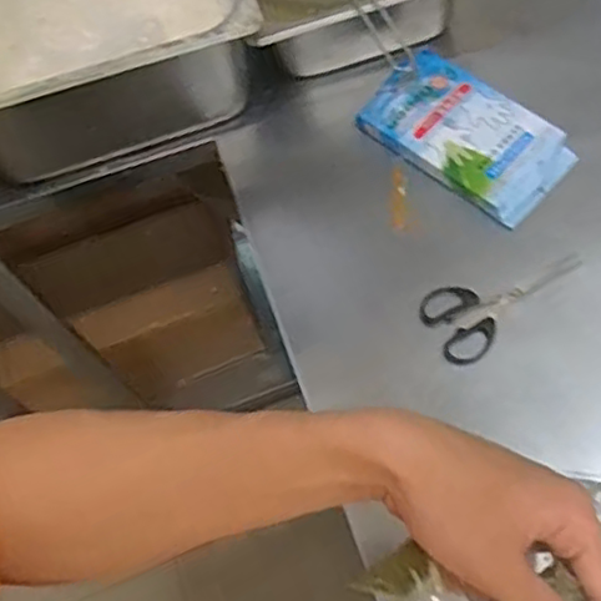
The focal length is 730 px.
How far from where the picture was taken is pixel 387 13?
2.572ft

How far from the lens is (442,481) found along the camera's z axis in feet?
1.090

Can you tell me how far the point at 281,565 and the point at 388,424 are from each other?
1203 millimetres

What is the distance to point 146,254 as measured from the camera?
4.327ft

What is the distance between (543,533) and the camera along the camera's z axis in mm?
323

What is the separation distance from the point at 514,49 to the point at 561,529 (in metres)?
0.618

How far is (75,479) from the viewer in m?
0.368

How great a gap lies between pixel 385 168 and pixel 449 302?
16.1 cm

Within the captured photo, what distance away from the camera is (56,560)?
37.9 centimetres

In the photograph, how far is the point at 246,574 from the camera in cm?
147.1

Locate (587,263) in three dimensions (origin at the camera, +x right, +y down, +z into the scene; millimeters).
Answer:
(271, -34, 662)

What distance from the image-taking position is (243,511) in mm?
376

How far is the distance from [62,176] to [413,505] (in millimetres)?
610

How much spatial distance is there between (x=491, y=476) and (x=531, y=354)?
33.5cm

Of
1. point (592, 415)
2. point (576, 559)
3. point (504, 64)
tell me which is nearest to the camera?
point (576, 559)

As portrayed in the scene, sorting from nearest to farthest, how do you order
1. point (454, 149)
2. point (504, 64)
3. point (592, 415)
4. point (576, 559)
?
point (576, 559) < point (592, 415) < point (454, 149) < point (504, 64)

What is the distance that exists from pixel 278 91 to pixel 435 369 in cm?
37.9

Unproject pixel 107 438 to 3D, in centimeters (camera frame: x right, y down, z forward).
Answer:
(-9.0, 6.5, 37.2)

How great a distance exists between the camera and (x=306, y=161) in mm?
786

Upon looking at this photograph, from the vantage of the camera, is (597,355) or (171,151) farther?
(171,151)

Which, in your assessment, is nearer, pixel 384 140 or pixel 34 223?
pixel 384 140

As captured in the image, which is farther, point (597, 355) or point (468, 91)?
point (468, 91)

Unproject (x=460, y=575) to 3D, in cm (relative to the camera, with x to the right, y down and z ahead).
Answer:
(7.1, 12.0, 32.4)
